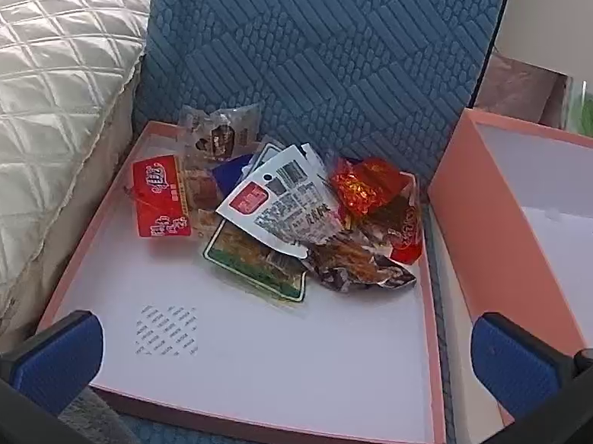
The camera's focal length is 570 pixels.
Suppose the white barcode packet at (281, 206) was accidentally set down in the red packet at (159, 194)'s spot. To return it, should it go left or right in this view? Answer: right
Suppose the shallow lid and the red packet at (159, 194) trade spots. Would the shallow lid then be the one farther left in the image? Answer: yes
